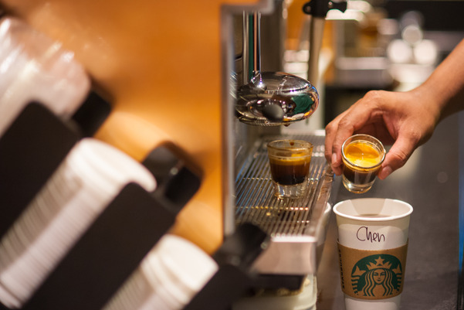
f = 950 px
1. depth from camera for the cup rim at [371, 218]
98.4 cm.
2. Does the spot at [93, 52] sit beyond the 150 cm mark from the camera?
No.
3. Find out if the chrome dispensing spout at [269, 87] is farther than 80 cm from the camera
Yes.
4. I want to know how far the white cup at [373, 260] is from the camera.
99.5 cm.
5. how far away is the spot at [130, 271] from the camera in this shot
85.0 cm.
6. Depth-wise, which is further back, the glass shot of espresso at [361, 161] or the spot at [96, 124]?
The glass shot of espresso at [361, 161].
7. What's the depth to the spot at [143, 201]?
83.6 cm.
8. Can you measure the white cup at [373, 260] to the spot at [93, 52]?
35.3 cm.
